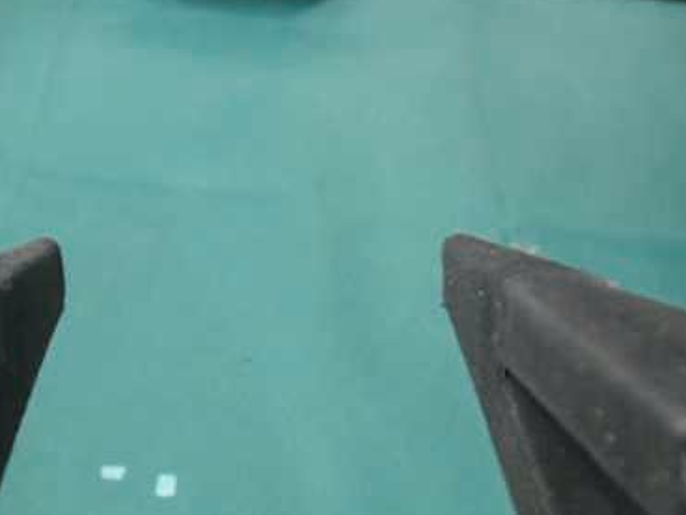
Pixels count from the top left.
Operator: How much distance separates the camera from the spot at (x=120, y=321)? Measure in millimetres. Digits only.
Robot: 492
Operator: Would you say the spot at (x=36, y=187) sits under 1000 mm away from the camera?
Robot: yep
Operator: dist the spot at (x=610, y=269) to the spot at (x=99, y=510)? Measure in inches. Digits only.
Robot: 10.8
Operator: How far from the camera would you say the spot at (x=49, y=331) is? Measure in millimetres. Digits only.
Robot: 152
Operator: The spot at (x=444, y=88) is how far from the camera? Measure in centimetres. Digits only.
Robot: 66.3
